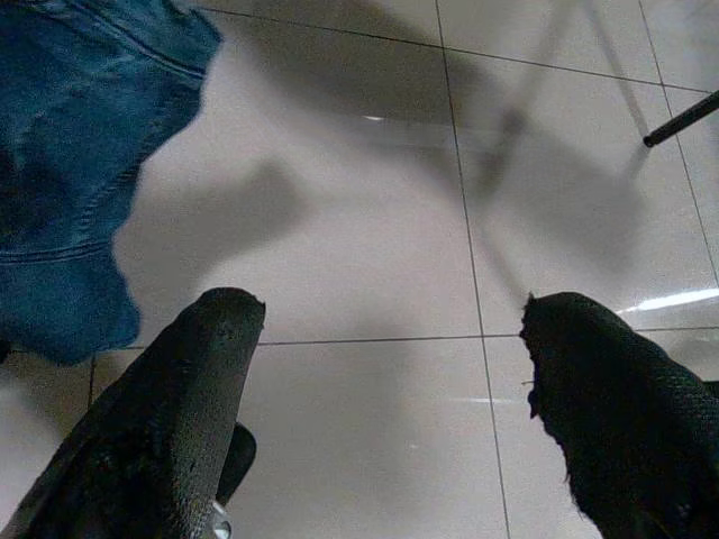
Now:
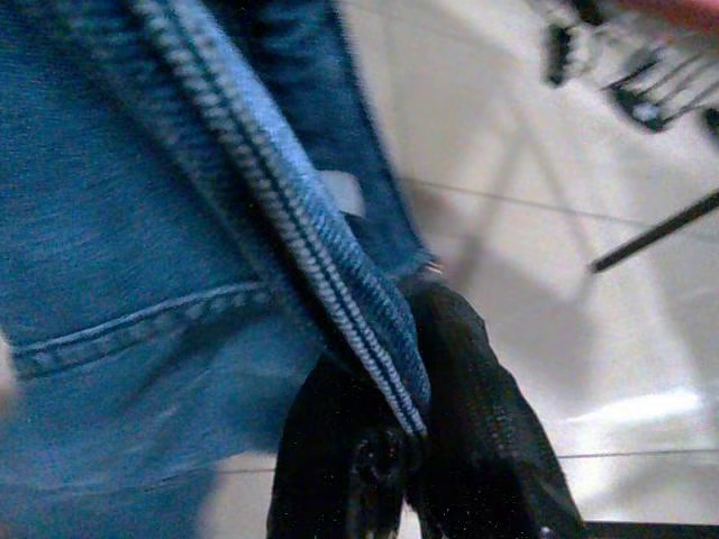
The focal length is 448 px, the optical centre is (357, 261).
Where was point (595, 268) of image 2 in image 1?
[649, 142]
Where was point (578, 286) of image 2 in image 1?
[628, 162]
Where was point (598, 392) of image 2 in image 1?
[641, 270]
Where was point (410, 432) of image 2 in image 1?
moved
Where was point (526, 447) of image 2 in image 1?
on the gripper
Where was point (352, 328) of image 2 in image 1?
moved
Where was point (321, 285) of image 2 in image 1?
moved
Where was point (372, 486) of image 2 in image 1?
on the gripper
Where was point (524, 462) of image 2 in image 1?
on the gripper
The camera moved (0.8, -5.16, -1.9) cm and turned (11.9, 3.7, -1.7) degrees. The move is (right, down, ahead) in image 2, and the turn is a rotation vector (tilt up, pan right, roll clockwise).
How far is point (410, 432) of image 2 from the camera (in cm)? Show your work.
Match in image 1: it moved, so can't triangulate
Estimated depth ≈ 6.0 cm
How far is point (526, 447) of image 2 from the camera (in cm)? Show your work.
Match in image 1: it moves with the camera, so can't triangulate
Estimated depth ≈ 5.6 cm
